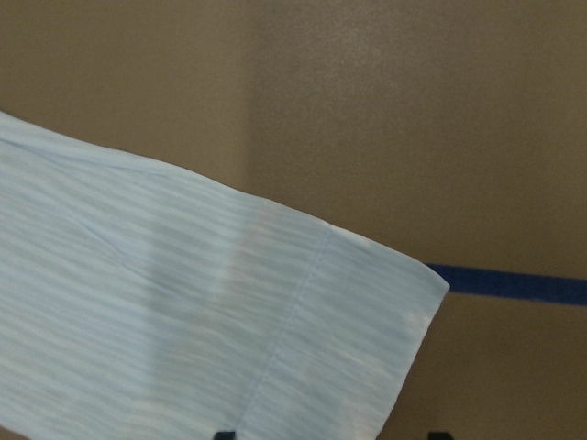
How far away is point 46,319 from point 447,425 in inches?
6.37

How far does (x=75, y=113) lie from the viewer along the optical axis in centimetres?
17.4

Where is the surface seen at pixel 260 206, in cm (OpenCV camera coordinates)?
(-1.4, -0.5, 16.8)

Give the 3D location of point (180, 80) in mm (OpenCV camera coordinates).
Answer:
(-47, -56, 173)

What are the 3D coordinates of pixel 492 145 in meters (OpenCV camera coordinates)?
(0.078, -0.029, 0.166)

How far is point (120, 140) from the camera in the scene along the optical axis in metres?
0.17

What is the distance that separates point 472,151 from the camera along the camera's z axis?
166mm

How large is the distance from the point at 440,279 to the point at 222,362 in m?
0.09

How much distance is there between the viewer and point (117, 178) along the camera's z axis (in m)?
0.17

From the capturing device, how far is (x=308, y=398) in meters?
0.16

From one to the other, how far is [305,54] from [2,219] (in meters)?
0.14

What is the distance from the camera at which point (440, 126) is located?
167mm

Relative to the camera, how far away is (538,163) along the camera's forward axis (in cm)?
16.5

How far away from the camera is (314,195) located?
168 millimetres

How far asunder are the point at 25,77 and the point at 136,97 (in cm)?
4.8

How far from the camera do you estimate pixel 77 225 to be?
170mm

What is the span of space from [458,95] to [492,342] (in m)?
0.10

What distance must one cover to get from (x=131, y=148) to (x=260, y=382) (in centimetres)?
10.6
